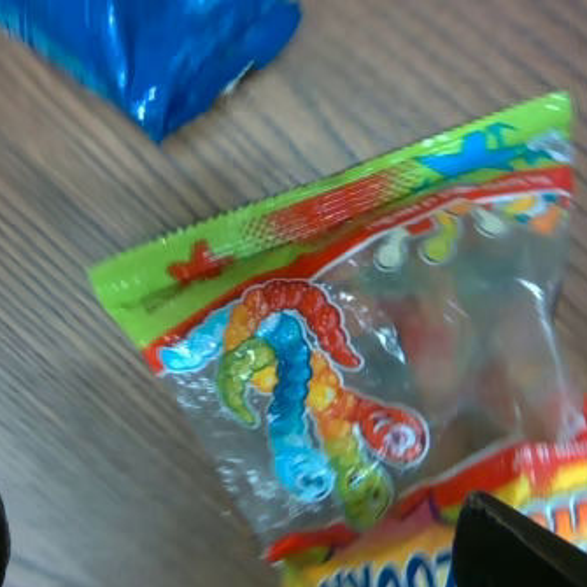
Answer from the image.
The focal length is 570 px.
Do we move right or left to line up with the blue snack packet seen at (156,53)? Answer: left
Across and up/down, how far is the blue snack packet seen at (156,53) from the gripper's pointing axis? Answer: 17mm to the left, 71mm up.
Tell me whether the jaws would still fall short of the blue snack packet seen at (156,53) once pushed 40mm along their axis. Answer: Yes.
